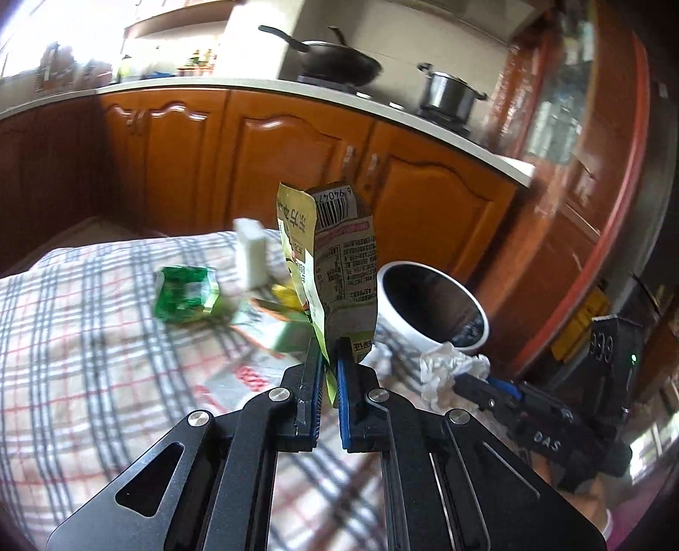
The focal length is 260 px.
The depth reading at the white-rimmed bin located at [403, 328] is 13.0 in.
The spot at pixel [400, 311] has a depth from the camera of 20.0 in.
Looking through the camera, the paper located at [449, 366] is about 7.4 in away.
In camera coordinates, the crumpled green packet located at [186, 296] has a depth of 9.8 in.
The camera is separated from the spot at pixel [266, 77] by 32.1 in.
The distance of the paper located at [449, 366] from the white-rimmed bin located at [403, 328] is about 5.5 in.
